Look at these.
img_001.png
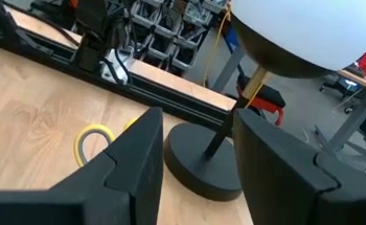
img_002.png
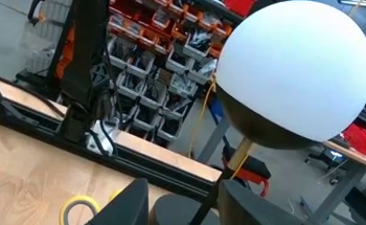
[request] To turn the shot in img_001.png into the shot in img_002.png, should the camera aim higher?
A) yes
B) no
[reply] A) yes
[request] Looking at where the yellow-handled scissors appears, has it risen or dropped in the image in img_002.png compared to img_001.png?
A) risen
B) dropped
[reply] B) dropped
